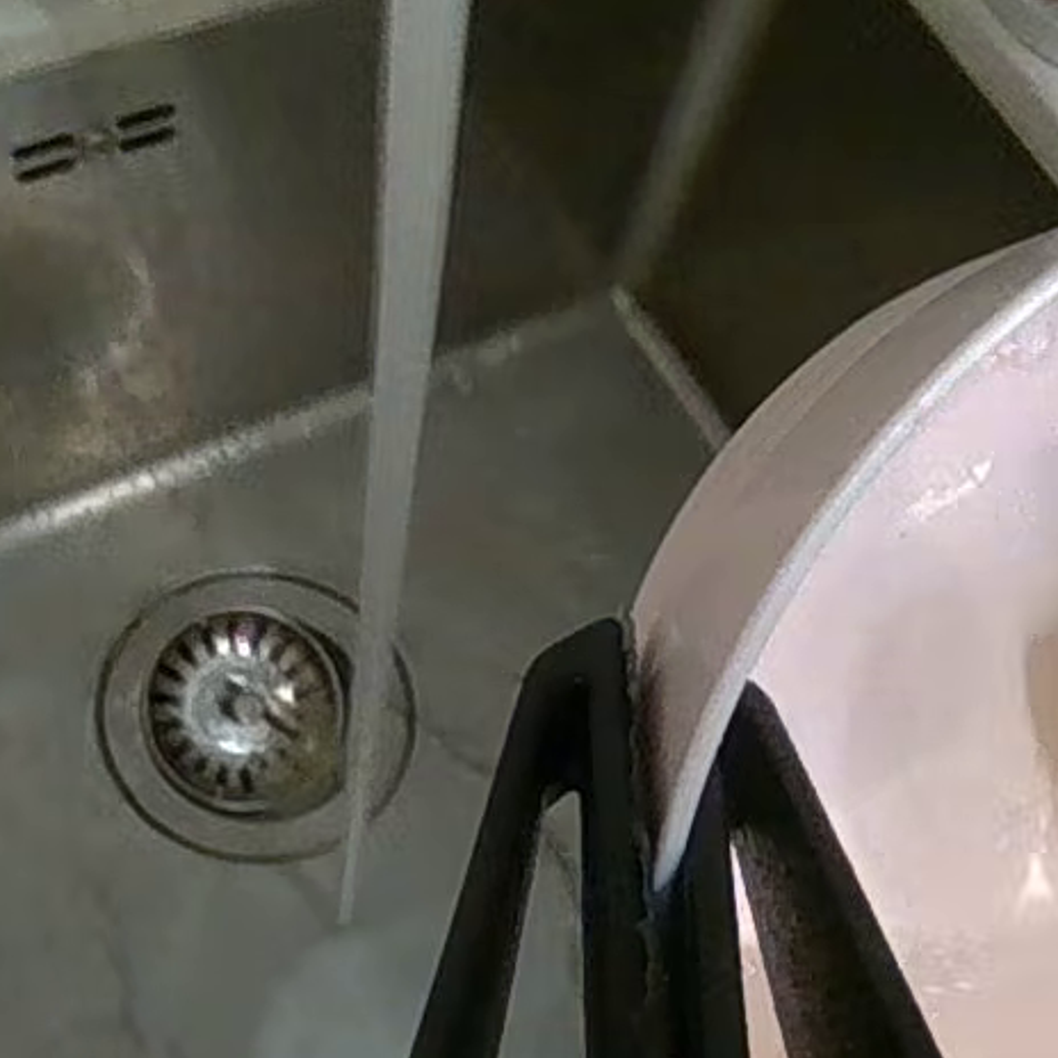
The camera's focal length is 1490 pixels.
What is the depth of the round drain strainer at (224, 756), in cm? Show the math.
Real size ~ 11.2 cm
Edge pixels: (221, 855), (230, 573)
Size in the image = sqrt((230 - 221)**2 + (855 - 573)**2) = 282 px
Distance = focal length * real size / size in the image = 1490 * 11.2 / 282 = 59.2 cm
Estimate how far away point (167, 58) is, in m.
0.416
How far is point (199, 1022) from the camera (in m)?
0.527
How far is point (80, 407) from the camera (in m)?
0.521
